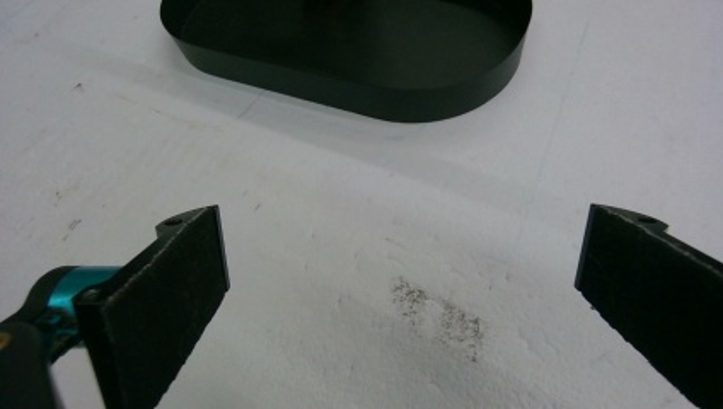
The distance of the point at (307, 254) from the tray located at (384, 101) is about 10.7 centimeters.
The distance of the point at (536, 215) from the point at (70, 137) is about 33.7 centimeters.
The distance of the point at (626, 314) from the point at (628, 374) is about 11.5 centimeters.
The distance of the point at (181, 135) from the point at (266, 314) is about 15.4 centimeters.
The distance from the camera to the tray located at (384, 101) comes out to 23.5 centimeters.
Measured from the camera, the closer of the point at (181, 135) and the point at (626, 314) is the point at (626, 314).
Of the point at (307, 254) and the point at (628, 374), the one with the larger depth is the point at (307, 254).
